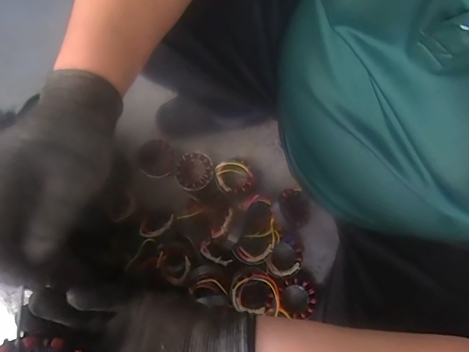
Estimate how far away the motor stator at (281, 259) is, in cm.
77.9
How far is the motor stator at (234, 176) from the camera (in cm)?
83.3
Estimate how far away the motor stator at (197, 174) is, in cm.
85.3
